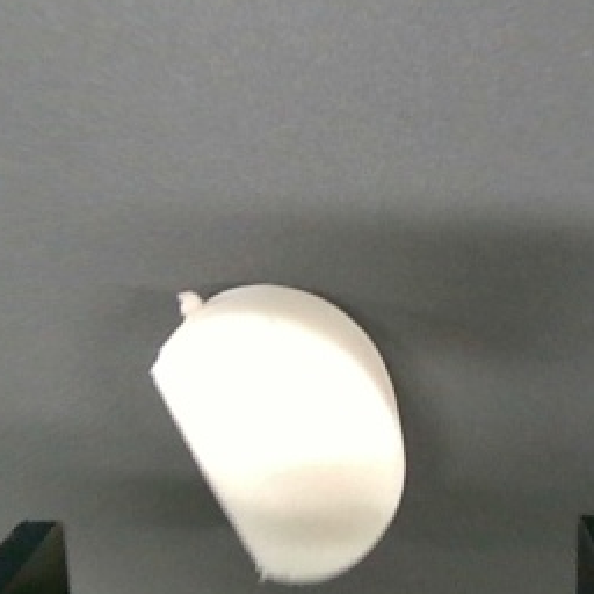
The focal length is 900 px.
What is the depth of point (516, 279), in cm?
21.4
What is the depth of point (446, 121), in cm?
20.7
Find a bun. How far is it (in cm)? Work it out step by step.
Location: (293, 430)
Endpoints: (226, 290), (364, 555)
Apparent size = sqrt((364 - 226)^2 + (555 - 290)^2) = 299 px
Real size ≈ 6.7 cm
Depth = focal length * real size / apparent size = 900 * 6.7 / 299 = 20.2 cm
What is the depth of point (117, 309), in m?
0.213
